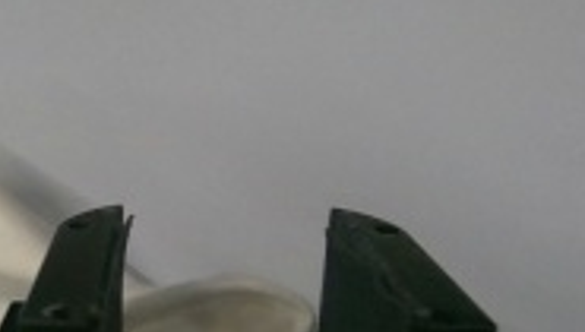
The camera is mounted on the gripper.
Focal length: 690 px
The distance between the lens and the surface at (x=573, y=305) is 0.162 m.
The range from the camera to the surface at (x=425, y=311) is 0.072 m.
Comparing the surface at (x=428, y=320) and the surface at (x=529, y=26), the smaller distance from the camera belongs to the surface at (x=428, y=320).
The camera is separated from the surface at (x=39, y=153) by 0.199 m.
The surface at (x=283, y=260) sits 0.172 m from the camera.
